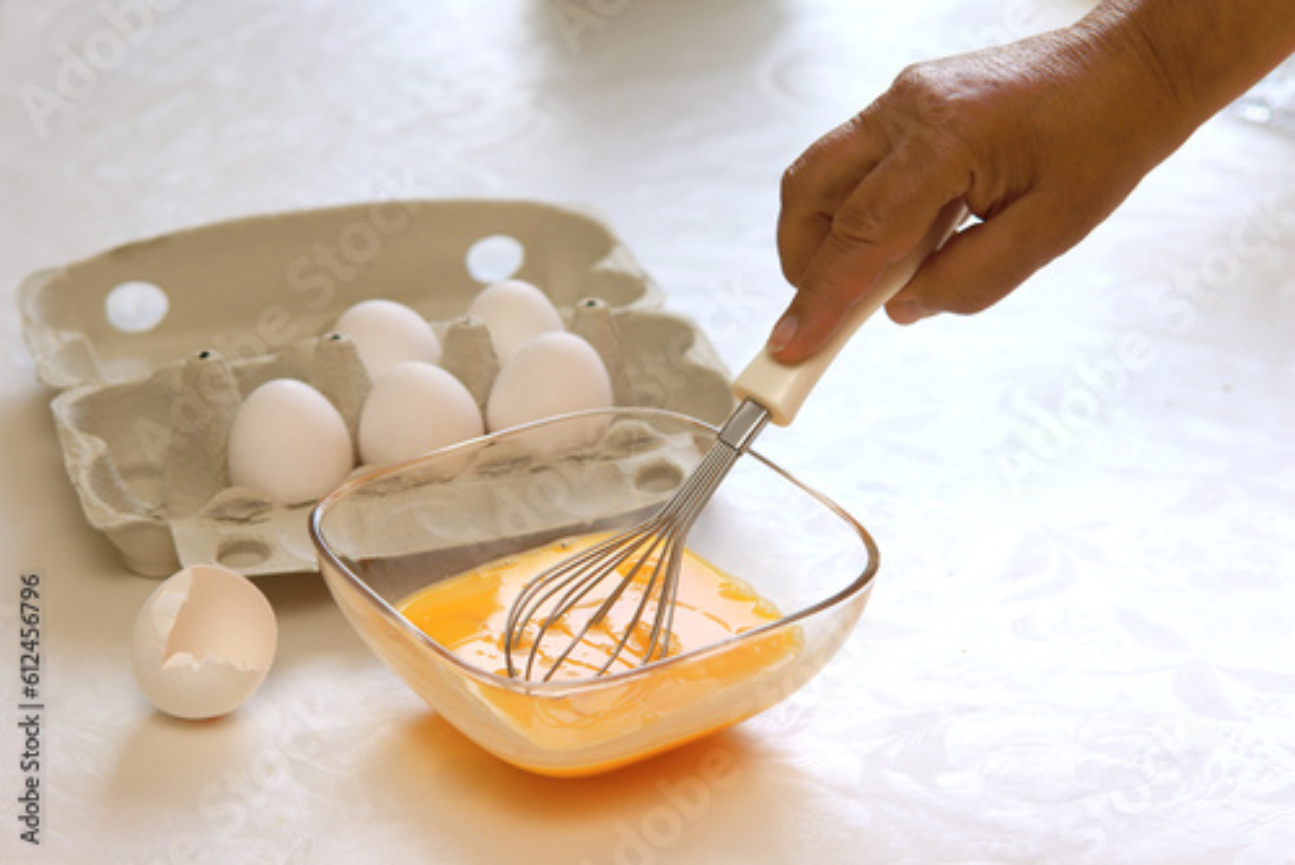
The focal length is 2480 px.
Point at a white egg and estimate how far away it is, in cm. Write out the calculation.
Pixel: (203, 643)
Edges: (167, 710), (239, 576)
Size in pixels = √((239 - 167)² + (710 - 576)²) = 152 px
Physical size ≈ 4.8 cm
Depth = focal length · physical size / size in pixels = 2480 · 4.8 / 152 = 78.3 cm
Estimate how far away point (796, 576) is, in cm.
81.3
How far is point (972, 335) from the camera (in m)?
1.051
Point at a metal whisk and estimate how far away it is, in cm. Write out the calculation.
Pixel: (682, 508)
Edges: (527, 674), (957, 203)
Size in pixels = √((957 - 527)² + (674 - 203)²) = 638 px
Physical size ≈ 19.8 cm
Depth = focal length · physical size / size in pixels = 2480 · 19.8 / 638 = 77.0 cm
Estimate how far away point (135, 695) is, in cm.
80.6
